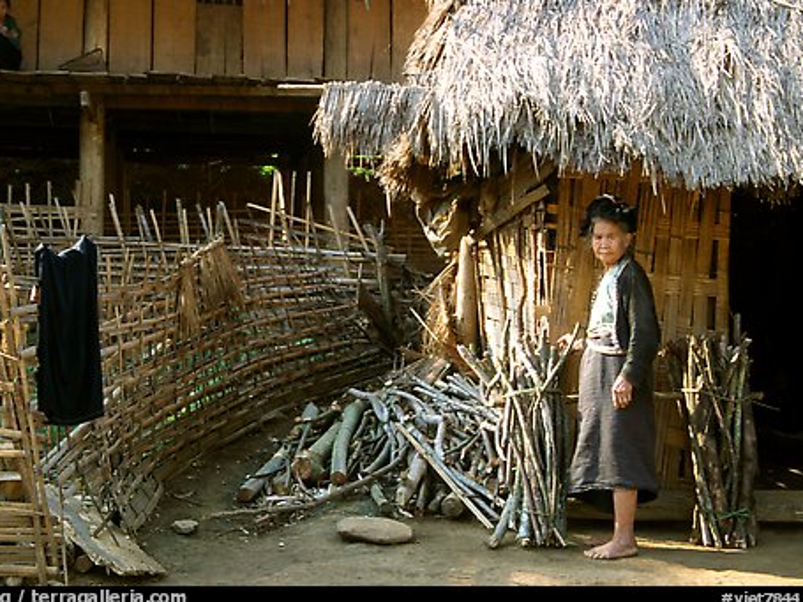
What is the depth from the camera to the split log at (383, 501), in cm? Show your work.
Edge pixels: (371, 484), (391, 516)
Physical span across the line of sight: about 23.3 cm
Span in the image = sqrt((391 - 371)^2 + (516 - 484)^2) = 38 px
Focal length: about 970 px
Distance = focal length * physical span / span in the image = 970 * 23.3 / 38 = 594.8 cm
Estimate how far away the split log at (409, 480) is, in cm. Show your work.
Edge pixels: (422, 457), (399, 507)
Physical span across the line of sight: about 33.5 cm
Span in the image = sqrt((422 - 399)^2 + (507 - 457)^2) = 55 px
Distance = focal length * physical span / span in the image = 970 * 33.5 / 55 = 590.8 cm
